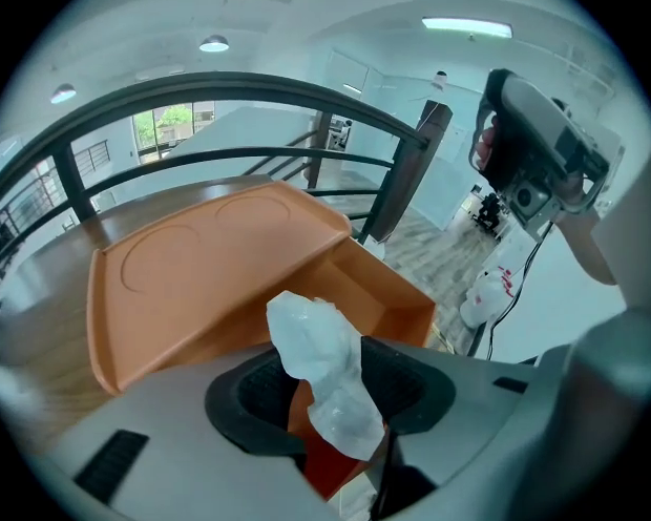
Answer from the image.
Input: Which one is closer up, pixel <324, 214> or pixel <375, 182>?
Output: pixel <324, 214>
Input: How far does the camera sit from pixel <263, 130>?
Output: about 169 cm
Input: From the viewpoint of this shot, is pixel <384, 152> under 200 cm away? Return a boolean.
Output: false
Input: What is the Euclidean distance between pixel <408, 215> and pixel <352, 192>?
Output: about 229 cm
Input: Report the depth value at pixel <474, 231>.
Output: about 310 cm
